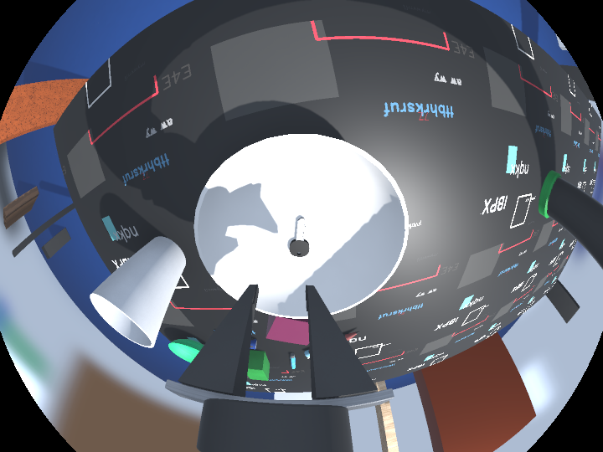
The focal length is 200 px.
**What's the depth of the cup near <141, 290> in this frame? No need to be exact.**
about 12 cm

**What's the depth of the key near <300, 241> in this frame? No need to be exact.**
about 18 cm

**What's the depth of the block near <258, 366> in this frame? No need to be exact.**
about 29 cm

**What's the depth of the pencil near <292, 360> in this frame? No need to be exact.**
about 32 cm

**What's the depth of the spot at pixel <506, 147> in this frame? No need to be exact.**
about 13 cm

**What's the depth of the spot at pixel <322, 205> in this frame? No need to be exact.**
about 17 cm

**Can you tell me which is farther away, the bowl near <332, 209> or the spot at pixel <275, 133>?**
the bowl near <332, 209>

